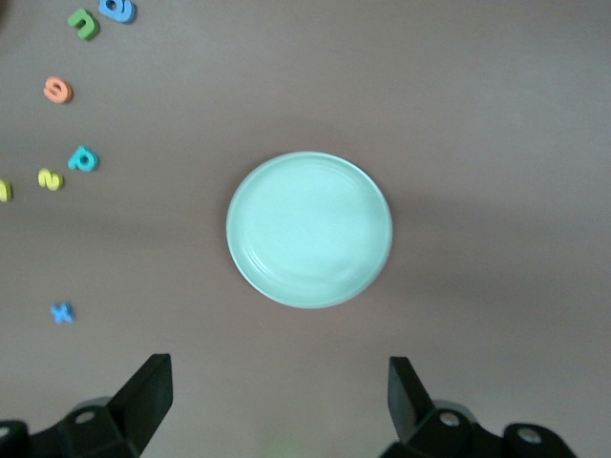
Prompt: Need depth of the green plate at column 307, row 230 from the camera.
Response: 46.9 centimeters

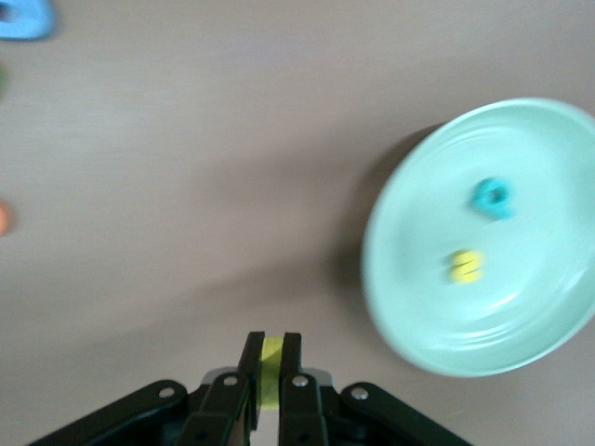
Prompt: Need depth of the yellow letter at column 271, row 358 from the camera.
Response: 13.6 centimeters

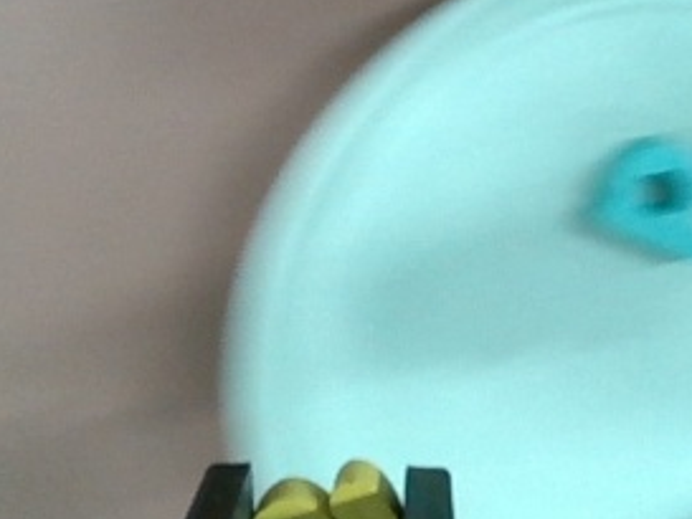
Prompt: Need depth of the green plate at column 416, row 322 from the camera.
Response: 23.5 centimeters

